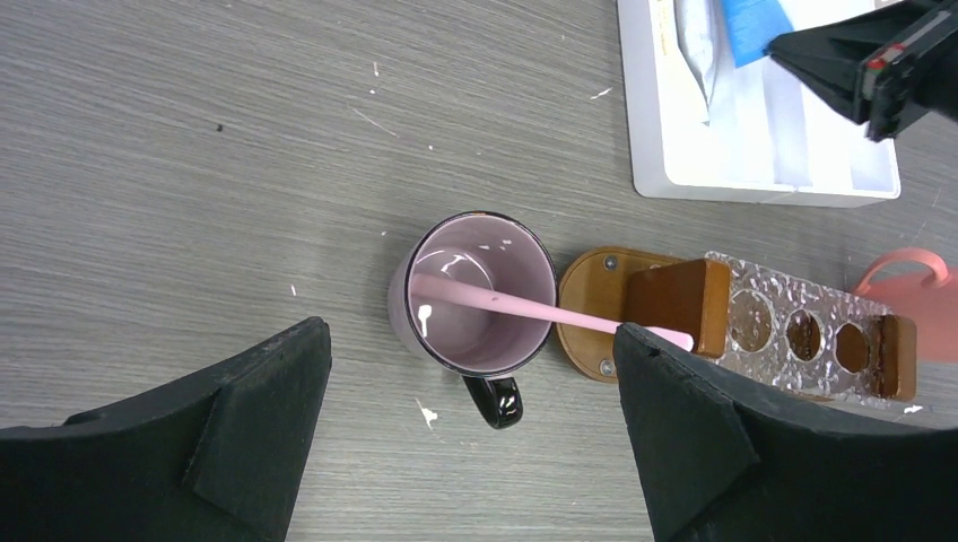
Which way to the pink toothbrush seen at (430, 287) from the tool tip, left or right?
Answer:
left
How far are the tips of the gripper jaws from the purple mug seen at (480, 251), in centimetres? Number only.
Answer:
16.3
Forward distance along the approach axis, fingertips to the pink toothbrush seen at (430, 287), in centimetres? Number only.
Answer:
10.5
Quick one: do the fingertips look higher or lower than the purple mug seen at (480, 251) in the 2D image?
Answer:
lower
